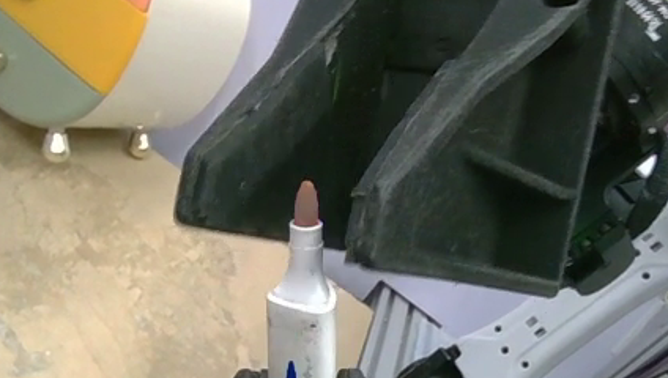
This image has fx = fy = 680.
<question>Give me the depth of pixel (77, 55). Give it in inches. Round it. Number only.</question>
<answer>24</answer>
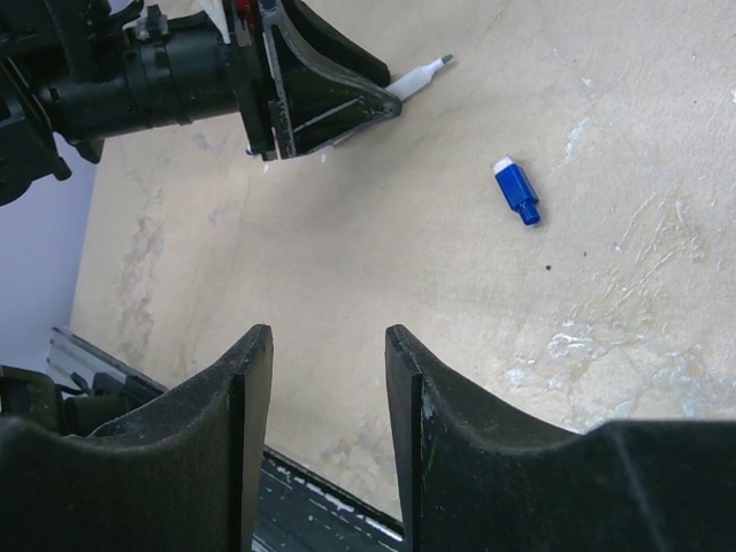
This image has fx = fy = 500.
<question>Give me the depth of pixel (654, 101). Give it in inches. Round it. Number only.</question>
<answer>10</answer>
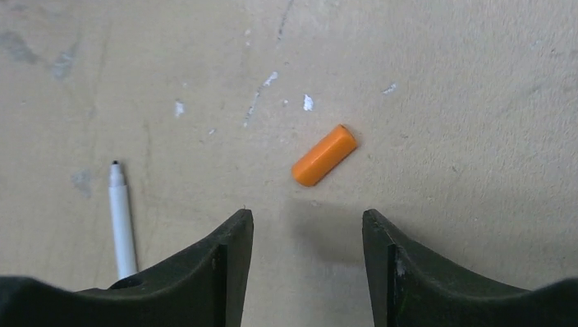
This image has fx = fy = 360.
<question>Give me the depth of pixel (378, 268). Give it in inches. Round it. Number only.</question>
<answer>5</answer>
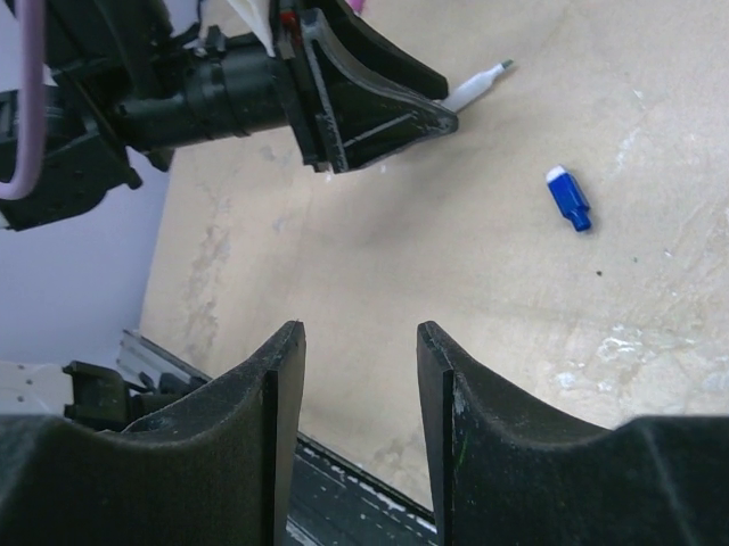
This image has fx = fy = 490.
<question>Give me the depth of pixel (187, 331). Give it in inches. Round it. Number only.</question>
<answer>25</answer>
